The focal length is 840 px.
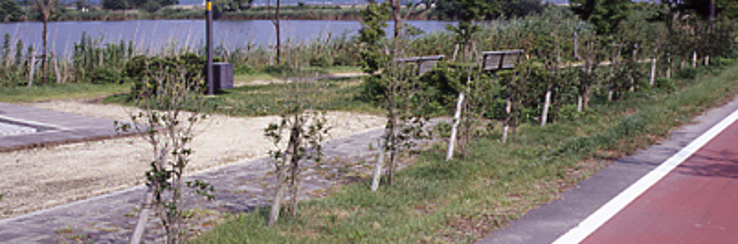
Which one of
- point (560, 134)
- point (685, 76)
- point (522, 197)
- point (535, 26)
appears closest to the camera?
point (522, 197)

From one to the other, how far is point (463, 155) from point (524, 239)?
135 inches

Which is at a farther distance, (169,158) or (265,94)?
(265,94)

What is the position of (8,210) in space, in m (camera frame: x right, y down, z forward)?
(-3.06, 0.75, 7.06)

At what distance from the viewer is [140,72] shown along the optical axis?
1640 centimetres

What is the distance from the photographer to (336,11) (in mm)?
68173

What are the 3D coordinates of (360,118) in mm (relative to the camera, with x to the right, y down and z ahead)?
(-142, -61, 13955)

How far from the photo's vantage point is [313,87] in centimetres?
693

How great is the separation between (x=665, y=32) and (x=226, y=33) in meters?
15.0

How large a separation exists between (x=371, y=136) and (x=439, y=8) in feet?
38.8

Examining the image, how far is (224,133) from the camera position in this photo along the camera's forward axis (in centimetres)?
1213

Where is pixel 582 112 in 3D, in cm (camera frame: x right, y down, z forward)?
(333, -14, 1325)

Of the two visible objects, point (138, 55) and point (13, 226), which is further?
point (138, 55)

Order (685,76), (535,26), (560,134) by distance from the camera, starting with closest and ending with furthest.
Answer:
(560,134)
(685,76)
(535,26)

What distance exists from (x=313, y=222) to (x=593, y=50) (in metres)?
9.06

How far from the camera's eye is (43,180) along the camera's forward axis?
8404 mm

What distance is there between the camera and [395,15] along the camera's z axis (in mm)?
20787

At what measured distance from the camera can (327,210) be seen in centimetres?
687

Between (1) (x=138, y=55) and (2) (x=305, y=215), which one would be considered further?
(1) (x=138, y=55)

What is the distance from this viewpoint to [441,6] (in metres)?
22.4

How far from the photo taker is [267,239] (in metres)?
5.89

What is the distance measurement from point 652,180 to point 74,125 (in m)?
8.19

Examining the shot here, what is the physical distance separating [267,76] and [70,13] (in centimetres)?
4156
